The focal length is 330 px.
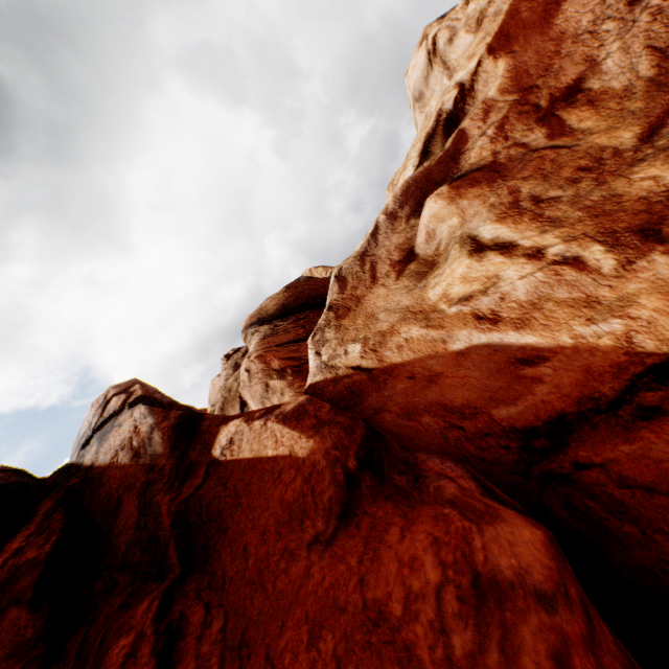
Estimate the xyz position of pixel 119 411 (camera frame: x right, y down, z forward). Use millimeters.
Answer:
(-3886, 1390, 6051)

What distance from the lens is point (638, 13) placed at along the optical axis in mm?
6207

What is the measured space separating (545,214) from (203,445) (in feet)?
22.5

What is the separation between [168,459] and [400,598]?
142 inches

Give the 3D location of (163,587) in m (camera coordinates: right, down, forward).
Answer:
(-1.60, 2.38, 3.13)

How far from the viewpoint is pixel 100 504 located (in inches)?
175

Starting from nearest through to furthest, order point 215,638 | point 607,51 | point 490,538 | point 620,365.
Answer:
point 490,538, point 215,638, point 620,365, point 607,51

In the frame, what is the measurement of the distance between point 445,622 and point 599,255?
218 inches

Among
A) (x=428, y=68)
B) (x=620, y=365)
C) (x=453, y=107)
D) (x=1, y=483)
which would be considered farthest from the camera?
(x=428, y=68)

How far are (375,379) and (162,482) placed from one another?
393 cm

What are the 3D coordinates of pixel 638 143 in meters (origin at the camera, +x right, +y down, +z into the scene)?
(5.28, -3.32, 5.82)

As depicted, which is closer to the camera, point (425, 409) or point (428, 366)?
point (425, 409)

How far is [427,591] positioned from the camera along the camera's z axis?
7.24 feet

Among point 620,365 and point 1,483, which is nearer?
point 620,365

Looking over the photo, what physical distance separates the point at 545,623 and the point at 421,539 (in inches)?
32.6

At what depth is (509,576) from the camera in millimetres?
2260

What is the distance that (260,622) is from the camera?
8.45 ft

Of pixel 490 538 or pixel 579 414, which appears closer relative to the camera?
pixel 490 538

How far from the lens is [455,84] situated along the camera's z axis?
791cm

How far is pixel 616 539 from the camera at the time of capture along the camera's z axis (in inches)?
151

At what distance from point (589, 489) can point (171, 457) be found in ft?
17.7

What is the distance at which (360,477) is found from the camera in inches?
133

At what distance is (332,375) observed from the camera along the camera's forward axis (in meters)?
7.19
